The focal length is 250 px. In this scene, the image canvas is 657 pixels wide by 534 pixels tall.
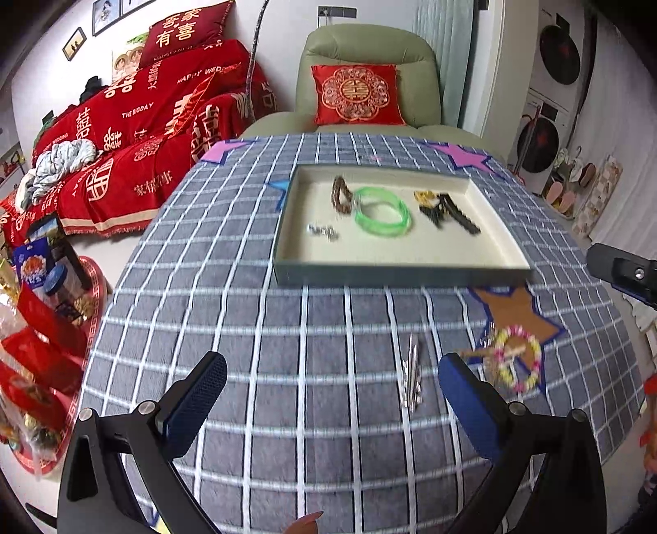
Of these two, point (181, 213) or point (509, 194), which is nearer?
point (181, 213)

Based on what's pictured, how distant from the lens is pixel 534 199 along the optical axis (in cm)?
41.5

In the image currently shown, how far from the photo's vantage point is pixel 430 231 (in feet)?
0.980

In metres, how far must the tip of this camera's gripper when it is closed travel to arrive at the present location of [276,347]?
0.088

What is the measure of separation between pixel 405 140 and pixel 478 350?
1.765 ft

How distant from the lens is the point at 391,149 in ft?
1.600

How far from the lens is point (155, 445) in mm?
46

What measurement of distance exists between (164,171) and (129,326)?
102.8cm

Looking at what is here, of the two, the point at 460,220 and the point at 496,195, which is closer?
the point at 460,220

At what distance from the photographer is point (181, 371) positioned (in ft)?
0.599

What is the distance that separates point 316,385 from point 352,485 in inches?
3.30

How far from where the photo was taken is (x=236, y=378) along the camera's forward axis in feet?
0.604

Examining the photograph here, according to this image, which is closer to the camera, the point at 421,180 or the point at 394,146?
the point at 421,180

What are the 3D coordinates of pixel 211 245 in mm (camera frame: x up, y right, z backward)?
(44, -146, -282)

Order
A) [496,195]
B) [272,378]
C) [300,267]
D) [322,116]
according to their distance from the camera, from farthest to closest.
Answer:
[322,116]
[496,195]
[300,267]
[272,378]

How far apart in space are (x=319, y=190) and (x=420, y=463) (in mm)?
349

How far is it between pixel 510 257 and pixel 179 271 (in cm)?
40.6

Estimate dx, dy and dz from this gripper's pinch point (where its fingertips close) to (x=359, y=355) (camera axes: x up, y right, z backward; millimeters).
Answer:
(-26, 23, -69)

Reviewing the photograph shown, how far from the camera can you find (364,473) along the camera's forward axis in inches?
5.48

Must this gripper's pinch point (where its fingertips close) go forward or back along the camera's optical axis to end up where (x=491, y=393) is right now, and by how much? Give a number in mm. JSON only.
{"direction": "back", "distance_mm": 60}

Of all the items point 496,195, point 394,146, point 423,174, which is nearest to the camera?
point 423,174

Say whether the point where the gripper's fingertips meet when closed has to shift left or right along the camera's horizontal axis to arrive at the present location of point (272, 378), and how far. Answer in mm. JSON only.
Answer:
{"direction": "left", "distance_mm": 47}

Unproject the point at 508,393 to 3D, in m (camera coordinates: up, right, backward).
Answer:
(-0.101, 0.159, -0.170)

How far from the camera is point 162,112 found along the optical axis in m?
1.055

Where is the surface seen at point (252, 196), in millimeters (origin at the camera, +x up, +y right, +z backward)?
(128, -119, -353)

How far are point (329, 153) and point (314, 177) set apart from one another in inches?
5.28

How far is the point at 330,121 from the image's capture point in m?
0.959
